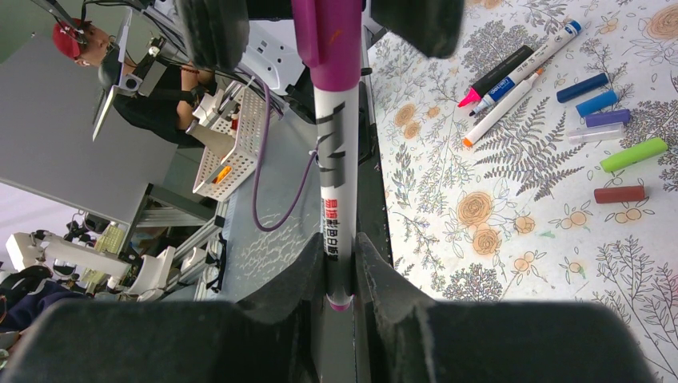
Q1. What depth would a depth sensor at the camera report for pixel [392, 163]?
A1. 19.7 in

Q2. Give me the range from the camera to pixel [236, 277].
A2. 27.7 in

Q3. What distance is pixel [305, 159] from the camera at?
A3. 27.7 in

